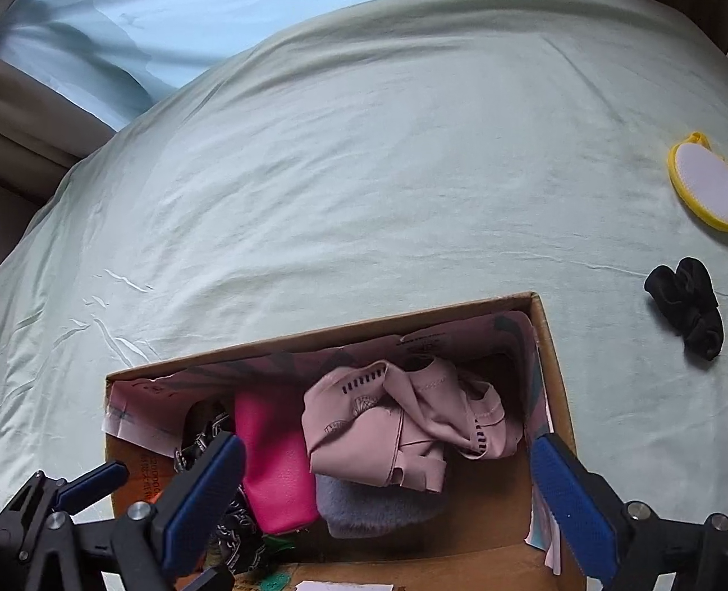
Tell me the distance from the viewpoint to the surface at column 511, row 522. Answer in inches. The depth is 7.0 inches.
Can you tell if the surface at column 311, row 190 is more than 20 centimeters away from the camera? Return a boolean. true
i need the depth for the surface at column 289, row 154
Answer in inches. Maybe 14.5 inches.
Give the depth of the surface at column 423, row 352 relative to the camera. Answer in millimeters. 182 millimeters.
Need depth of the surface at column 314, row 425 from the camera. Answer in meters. Roughly 0.156 meters.
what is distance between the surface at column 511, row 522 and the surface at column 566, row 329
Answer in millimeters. ~143 millimeters
